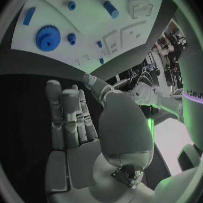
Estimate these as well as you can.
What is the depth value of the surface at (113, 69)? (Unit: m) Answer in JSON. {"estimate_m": 0.531}
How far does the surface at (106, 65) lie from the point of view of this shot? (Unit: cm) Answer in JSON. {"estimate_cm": 40.0}
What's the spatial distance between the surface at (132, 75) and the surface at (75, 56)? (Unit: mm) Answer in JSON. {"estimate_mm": 1306}
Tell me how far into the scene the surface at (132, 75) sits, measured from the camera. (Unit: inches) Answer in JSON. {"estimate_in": 48.8}
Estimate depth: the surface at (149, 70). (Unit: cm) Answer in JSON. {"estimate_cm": 116.0}
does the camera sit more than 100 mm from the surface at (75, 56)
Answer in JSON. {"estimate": true}
